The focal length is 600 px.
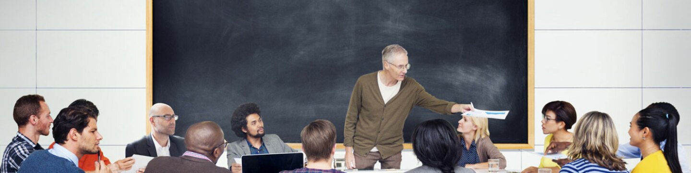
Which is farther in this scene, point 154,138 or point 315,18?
point 315,18

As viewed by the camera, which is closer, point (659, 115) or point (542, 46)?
point (659, 115)

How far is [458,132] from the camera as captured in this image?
4.98 m

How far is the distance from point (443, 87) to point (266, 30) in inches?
62.5

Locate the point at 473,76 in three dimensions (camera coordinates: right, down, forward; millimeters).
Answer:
(1096, -84, 5172)

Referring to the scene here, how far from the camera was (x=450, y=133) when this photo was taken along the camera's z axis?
2617mm

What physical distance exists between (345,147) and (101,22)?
232cm

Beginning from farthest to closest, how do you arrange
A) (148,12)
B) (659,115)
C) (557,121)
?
(148,12) > (557,121) > (659,115)

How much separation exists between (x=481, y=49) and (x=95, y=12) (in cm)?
330

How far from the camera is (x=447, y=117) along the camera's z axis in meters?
5.21

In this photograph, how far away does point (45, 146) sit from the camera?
5.20 metres

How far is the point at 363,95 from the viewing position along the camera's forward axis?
14.7 ft

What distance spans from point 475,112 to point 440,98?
1.05m

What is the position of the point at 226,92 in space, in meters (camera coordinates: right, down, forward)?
(-1.02, 0.05, 5.16)

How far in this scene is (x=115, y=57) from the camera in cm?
514

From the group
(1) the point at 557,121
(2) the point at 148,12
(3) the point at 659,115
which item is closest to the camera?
(3) the point at 659,115

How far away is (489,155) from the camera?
4277mm

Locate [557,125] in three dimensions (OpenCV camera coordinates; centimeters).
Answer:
(140, 25, 398)

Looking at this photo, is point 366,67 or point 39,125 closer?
point 39,125

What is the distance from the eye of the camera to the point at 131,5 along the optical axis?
5.12m

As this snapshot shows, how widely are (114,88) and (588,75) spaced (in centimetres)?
407

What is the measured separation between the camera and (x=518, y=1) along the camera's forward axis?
5.16m

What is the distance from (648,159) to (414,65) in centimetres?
244
